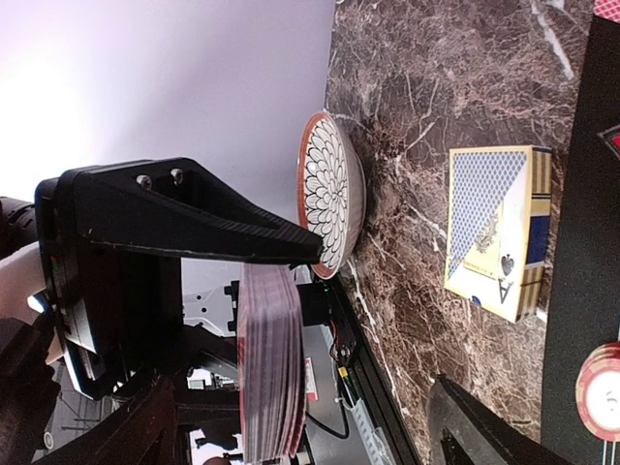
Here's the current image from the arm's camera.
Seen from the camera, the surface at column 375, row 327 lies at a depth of 35 cm.
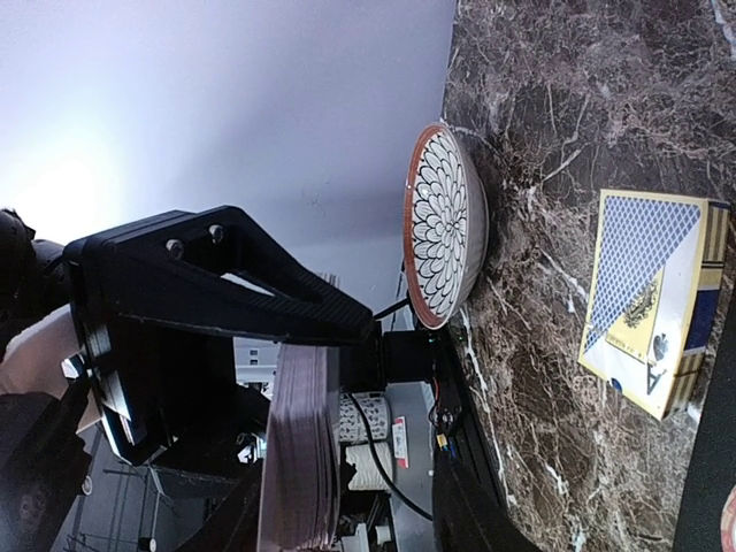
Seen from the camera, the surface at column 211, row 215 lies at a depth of 14 cm.
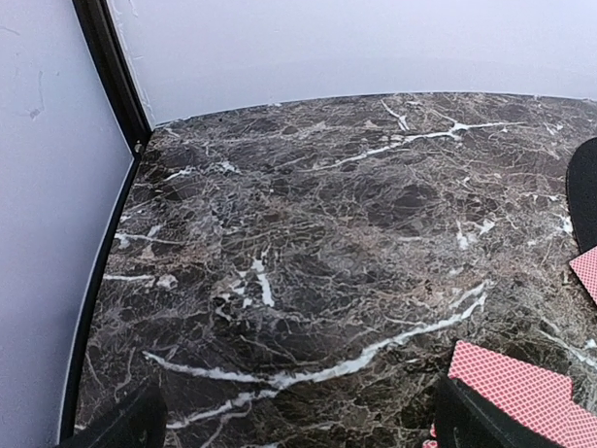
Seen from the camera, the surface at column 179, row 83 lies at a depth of 38 cm.
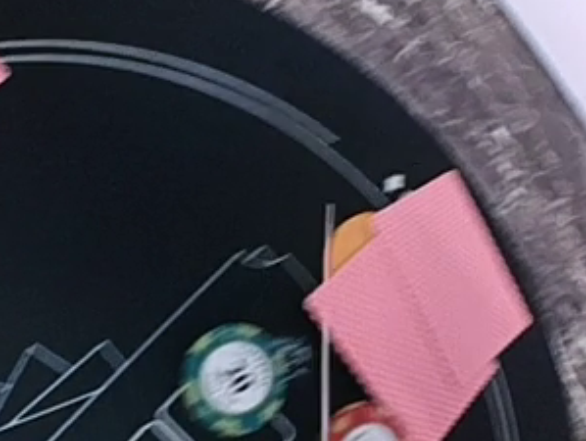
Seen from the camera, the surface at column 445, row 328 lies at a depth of 30 cm.
